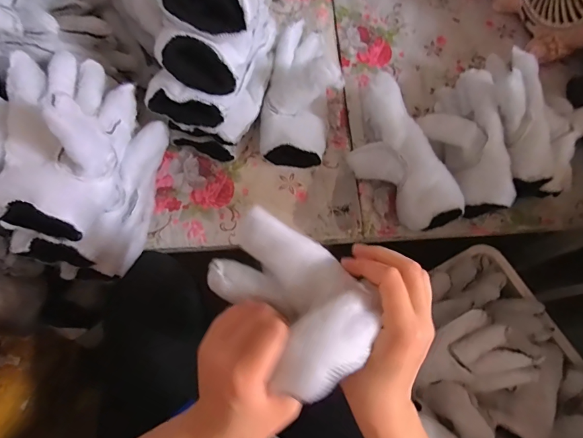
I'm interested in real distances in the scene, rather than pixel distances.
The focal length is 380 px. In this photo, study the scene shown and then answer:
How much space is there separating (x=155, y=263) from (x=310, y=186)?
1.103 ft

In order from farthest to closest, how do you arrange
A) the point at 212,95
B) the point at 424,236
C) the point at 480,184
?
the point at 424,236
the point at 480,184
the point at 212,95

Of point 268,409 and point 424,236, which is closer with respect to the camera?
point 268,409

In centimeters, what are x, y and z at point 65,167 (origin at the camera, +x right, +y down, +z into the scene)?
(-25.7, -5.9, 42.8)

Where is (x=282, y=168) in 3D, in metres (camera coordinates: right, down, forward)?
(-0.015, -0.083, 0.612)

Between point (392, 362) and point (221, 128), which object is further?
point (221, 128)

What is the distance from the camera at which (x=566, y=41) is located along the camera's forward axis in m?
0.63

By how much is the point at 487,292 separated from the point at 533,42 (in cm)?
46.0

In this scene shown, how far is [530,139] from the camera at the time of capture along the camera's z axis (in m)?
0.52

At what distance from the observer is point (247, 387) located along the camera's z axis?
0.849 ft

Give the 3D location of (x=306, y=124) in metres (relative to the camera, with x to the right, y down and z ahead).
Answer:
(0.023, -0.146, 0.577)

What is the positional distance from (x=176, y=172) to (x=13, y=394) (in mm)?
376

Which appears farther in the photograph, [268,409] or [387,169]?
[387,169]

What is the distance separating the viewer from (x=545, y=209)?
598mm

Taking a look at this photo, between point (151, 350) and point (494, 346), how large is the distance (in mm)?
593

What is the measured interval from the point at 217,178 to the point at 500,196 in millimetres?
416

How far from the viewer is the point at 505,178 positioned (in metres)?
0.51

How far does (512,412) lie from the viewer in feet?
1.79

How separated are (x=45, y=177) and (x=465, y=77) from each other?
590mm

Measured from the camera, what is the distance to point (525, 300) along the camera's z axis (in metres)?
0.61

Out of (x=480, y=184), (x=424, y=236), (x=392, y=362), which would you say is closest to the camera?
(x=392, y=362)

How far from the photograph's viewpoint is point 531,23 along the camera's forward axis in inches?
26.86

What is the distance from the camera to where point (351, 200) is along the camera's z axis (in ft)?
1.97
